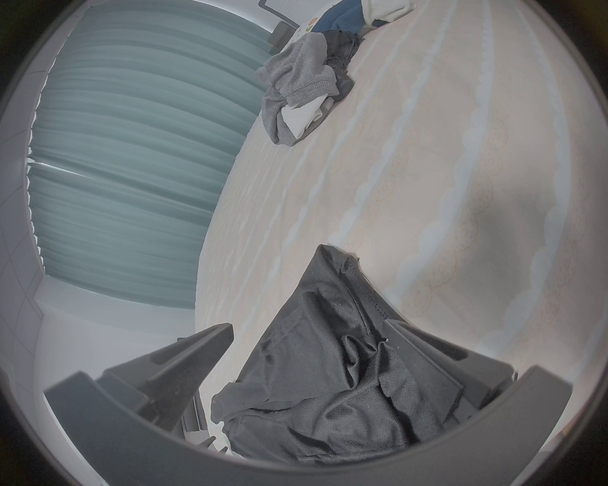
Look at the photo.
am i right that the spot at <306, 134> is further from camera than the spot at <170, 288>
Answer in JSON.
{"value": false}

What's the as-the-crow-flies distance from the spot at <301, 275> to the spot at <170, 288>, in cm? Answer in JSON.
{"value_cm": 240.7}

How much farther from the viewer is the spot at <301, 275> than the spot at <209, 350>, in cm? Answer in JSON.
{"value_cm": 13.5}

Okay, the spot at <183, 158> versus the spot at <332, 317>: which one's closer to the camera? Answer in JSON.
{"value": "spot at <332, 317>"}

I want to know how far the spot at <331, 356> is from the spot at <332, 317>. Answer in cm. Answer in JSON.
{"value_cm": 3.4}

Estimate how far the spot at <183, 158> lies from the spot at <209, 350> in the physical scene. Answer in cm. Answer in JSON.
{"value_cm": 161.2}

